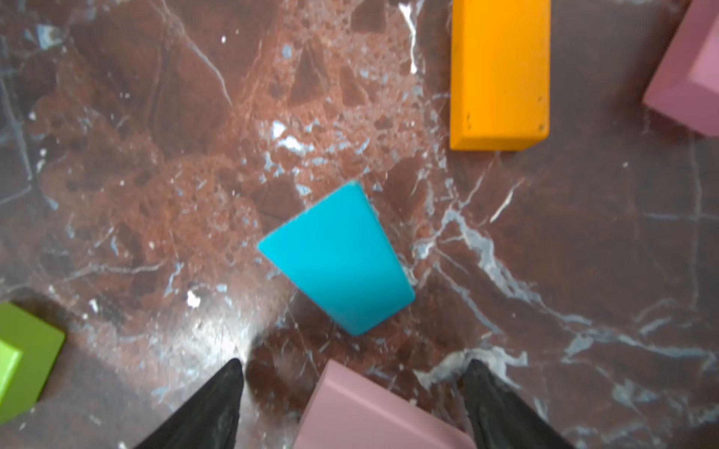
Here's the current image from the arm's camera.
(1) Coming at the yellow cube at (500, 31) from the side nearest the gripper: is that from the left or right in the image?
Solution: Left.
(2) If you scanned the image starting at its left edge, which would you reach last, the pink bar at (355, 415) or the yellow cube at (500, 31)?
Solution: The yellow cube.
